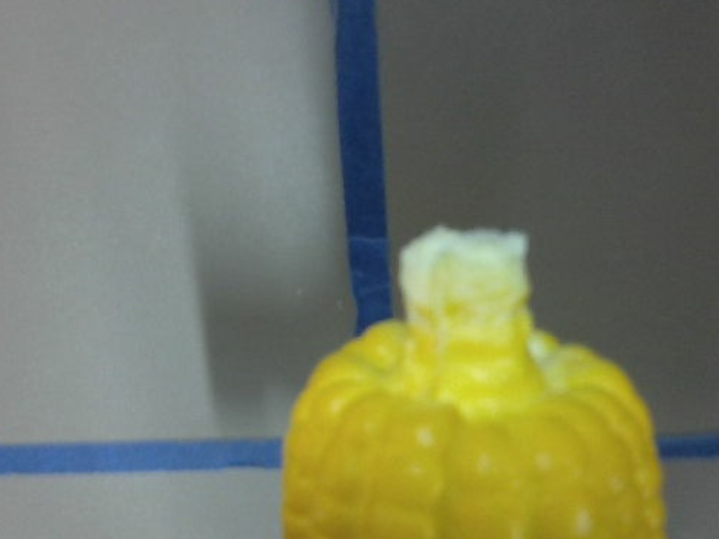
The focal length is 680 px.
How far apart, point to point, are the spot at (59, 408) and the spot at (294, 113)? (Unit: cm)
10.5 cm.

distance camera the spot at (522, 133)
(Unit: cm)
15.9 cm.

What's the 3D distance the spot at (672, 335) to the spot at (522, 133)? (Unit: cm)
6.5 cm.

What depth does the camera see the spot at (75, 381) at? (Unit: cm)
18.7 cm.

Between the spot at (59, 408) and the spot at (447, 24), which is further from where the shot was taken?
The spot at (59, 408).

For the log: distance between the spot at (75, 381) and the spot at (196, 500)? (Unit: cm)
4.8 cm.

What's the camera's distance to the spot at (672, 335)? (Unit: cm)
17.0 cm.

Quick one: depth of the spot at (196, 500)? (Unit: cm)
19.6 cm.

